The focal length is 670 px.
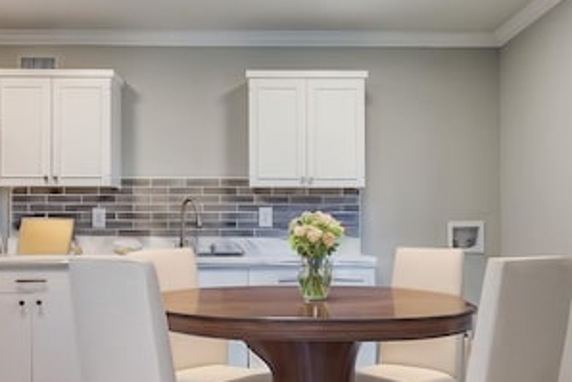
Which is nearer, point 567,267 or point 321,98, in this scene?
point 567,267

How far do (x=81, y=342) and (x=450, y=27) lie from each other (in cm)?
365

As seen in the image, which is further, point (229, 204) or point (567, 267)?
point (229, 204)

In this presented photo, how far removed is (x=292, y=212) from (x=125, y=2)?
1.77 m

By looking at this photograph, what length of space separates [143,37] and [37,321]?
6.69 ft

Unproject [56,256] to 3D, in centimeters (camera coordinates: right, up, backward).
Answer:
(-146, -42, -420)

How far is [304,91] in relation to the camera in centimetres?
443

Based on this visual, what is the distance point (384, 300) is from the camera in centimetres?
219

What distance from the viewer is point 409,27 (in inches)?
182

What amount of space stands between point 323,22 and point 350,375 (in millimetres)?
2961

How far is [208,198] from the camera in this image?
474 centimetres

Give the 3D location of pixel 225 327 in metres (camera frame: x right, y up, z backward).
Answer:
(-0.15, -0.35, -1.68)

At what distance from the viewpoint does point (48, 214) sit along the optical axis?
4.66m

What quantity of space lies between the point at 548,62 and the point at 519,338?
9.14 ft

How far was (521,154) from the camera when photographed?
4.42m

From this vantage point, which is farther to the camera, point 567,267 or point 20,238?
point 20,238

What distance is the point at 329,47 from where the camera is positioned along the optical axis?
4.76 meters

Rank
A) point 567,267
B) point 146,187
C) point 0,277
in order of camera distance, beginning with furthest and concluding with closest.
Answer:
point 146,187 → point 0,277 → point 567,267

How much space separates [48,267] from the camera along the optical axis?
13.1ft

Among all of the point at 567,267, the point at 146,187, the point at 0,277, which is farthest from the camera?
the point at 146,187

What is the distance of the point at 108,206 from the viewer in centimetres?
469

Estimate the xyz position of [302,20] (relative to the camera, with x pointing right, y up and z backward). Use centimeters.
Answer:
(11, 110, -441)

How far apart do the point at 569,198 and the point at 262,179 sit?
189 centimetres
